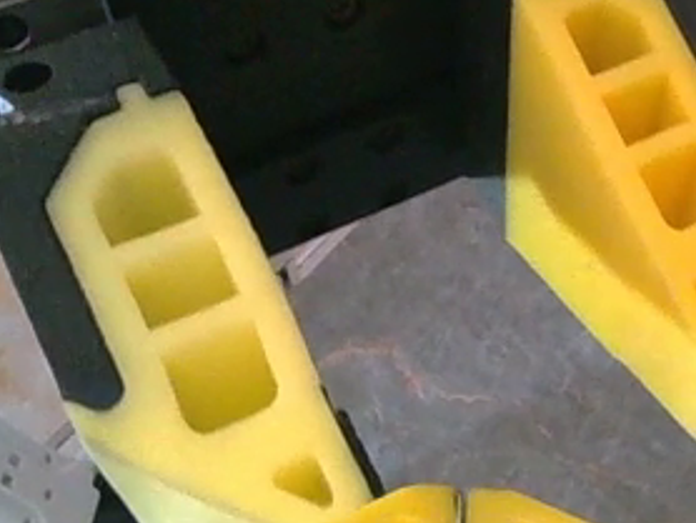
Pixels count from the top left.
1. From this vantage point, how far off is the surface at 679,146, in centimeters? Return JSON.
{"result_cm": 12.4}
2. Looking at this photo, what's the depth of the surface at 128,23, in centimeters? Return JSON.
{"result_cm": 13.6}
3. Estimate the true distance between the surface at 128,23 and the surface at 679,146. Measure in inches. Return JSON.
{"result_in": 3.0}
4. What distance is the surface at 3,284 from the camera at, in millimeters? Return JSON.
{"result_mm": 853}
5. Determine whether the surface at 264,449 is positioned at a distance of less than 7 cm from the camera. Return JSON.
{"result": false}
